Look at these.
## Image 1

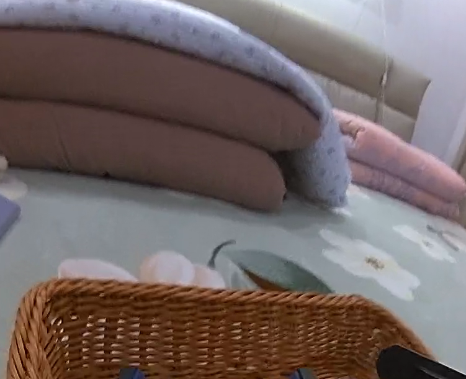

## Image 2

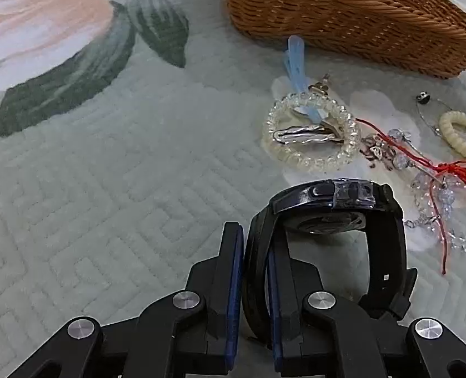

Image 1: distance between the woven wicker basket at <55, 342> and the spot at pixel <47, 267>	151 millimetres
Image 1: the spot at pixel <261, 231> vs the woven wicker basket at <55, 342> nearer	the woven wicker basket at <55, 342>
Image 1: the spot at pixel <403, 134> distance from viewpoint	1951 millimetres
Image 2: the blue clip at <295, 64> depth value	213 millimetres
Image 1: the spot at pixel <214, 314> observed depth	242 millimetres
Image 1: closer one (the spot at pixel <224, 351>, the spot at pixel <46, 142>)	the spot at pixel <224, 351>
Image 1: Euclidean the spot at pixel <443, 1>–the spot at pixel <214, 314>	2434 millimetres
